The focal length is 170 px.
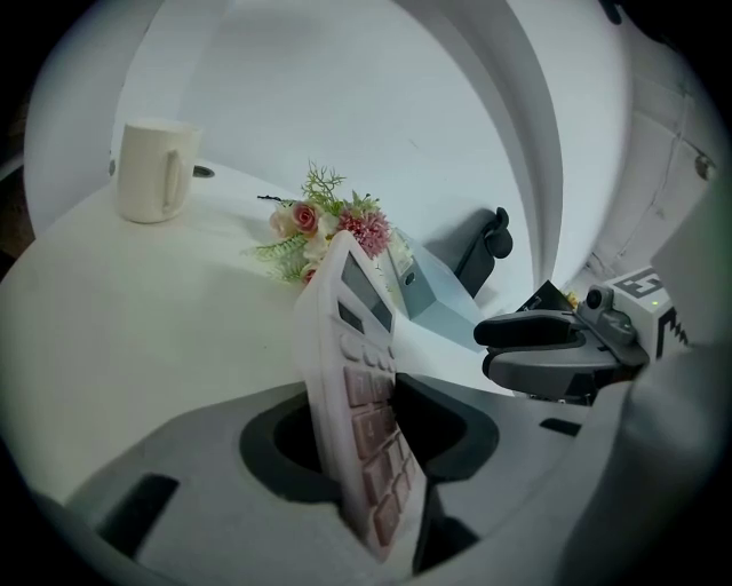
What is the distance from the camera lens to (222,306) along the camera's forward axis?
0.378ft

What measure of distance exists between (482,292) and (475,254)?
853mm

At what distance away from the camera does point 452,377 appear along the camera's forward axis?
9.27 inches

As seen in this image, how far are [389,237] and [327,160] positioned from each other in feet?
1.165

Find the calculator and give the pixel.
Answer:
(360, 378)

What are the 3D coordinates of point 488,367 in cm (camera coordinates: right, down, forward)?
(8.4, 5.3, 9.9)

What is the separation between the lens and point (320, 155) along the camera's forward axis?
0.367 metres

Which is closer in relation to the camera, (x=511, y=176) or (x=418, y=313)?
(x=418, y=313)

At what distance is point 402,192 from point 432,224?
20.9 centimetres

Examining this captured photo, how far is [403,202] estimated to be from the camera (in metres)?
0.538

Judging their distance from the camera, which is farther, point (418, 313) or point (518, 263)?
point (518, 263)

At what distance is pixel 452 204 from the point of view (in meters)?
0.598

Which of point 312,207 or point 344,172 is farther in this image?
point 344,172

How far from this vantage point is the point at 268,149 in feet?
1.027

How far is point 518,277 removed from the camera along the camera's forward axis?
139.4cm

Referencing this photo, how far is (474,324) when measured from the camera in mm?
287

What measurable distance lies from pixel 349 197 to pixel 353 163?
0.098 meters

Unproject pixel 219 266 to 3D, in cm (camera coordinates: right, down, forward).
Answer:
(-14.0, -2.4, 13.5)
